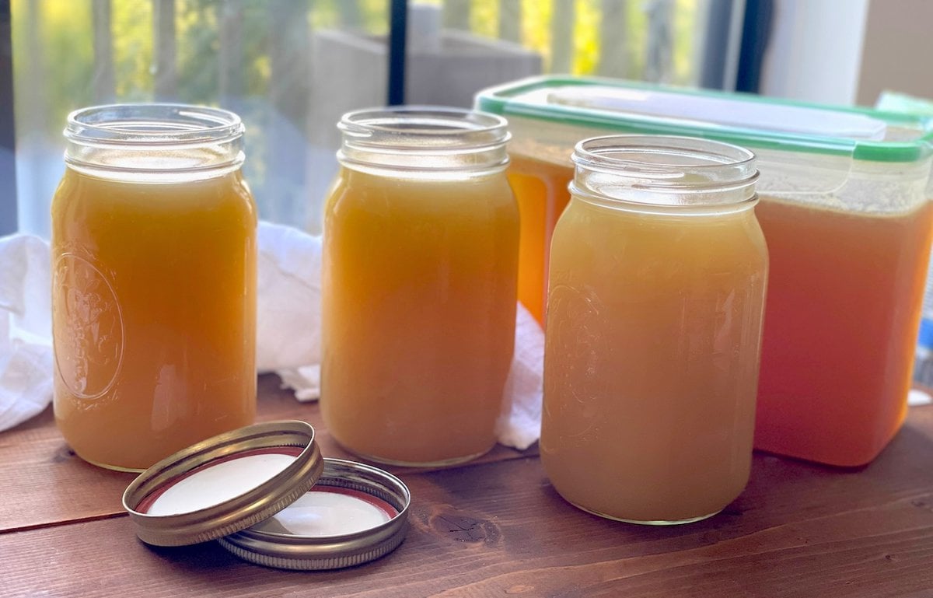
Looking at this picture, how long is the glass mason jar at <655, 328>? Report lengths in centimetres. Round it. 17 centimetres
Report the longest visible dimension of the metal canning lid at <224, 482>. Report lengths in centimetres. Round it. 9 centimetres
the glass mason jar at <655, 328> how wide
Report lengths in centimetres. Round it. 9 centimetres
